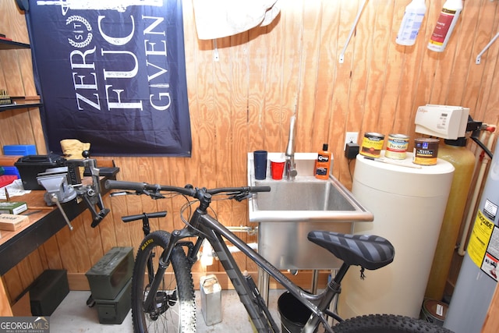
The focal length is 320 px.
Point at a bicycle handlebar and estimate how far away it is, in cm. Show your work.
Position in the image: (176, 189)
Endpoints: (106, 185), (270, 190)
Span in the image = √((270 - 106)² + (190 - 185)²) = 164 px
Physical span ≈ 73.0 cm
Distance = focal length × physical span / span in the image = 320 × 73.0 / 164 = 142.4 cm
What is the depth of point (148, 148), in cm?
212.1
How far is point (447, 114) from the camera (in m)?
1.815
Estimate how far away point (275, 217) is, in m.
1.504
